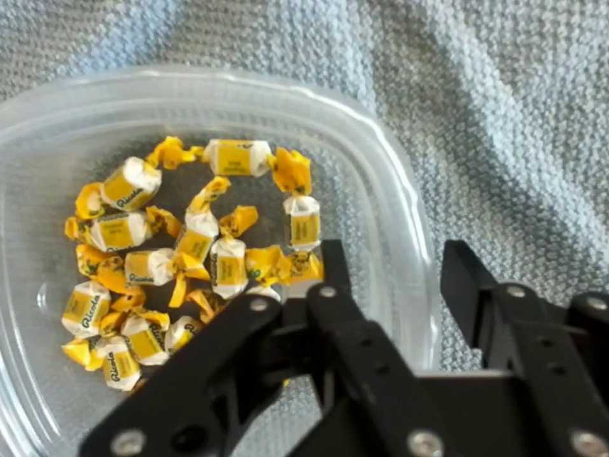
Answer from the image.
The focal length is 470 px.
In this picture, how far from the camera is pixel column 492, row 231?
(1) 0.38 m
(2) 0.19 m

2

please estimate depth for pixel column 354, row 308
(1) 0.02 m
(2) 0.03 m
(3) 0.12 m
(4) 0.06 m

3

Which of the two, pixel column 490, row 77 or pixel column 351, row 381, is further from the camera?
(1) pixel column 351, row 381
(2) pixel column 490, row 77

2

